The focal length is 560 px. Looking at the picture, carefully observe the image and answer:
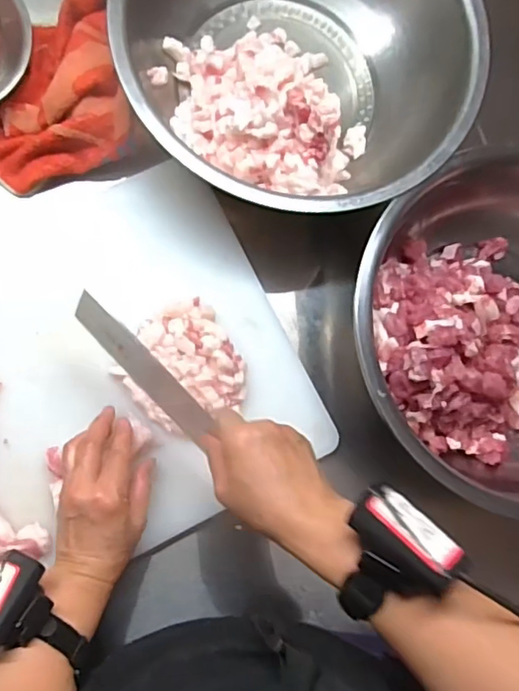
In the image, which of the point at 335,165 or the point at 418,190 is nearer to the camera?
the point at 418,190

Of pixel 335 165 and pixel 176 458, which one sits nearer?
pixel 176 458

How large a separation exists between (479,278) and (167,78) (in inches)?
14.48

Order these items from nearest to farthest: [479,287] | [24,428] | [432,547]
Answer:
[432,547] → [24,428] → [479,287]

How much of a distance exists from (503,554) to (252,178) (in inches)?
56.74

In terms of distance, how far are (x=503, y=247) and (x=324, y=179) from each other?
211 millimetres

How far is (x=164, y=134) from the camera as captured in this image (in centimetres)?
49.3

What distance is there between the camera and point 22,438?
1.631ft

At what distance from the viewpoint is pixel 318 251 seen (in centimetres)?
73.7

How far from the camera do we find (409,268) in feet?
1.971

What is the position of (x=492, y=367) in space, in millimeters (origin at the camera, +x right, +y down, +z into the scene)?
(210, 22, 544)

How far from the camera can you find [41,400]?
19.93 inches

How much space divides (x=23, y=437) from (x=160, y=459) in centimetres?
12.9

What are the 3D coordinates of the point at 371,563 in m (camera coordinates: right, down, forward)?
(0.069, 0.138, 0.357)

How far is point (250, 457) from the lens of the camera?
0.402 metres

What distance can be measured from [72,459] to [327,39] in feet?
1.717

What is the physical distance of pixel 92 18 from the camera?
0.557 m

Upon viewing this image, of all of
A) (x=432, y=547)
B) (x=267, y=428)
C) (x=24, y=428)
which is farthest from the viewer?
(x=24, y=428)

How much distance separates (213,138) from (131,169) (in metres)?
0.096

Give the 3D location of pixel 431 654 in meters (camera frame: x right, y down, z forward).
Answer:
(0.103, 0.190, 0.348)

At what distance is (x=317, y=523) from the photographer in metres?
0.393

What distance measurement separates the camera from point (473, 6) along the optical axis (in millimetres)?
576

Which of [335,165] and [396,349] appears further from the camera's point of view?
[335,165]
